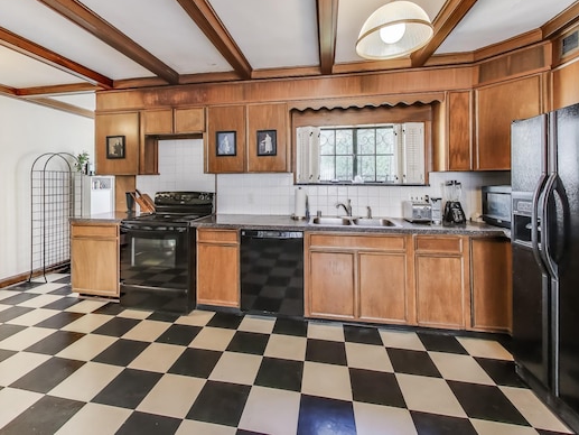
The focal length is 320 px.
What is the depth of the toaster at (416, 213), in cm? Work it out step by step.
Endpoints: (401, 212), (432, 212)
Real size ≈ 28.3 cm
Size in pixels = 432 − 401 = 31 px
Distance from the camera = focal length × real size / size in pixels = 320 × 28.3 / 31 = 292.1 cm
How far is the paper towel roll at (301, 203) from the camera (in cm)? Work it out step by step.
Endpoints: (302, 187), (300, 219)
Real size ≈ 35.0 cm
Size in pixels = √((302 − 300)² + (219 − 187)²) = 32 px
Distance from the camera = focal length × real size / size in pixels = 320 × 35.0 / 32 = 350.0 cm
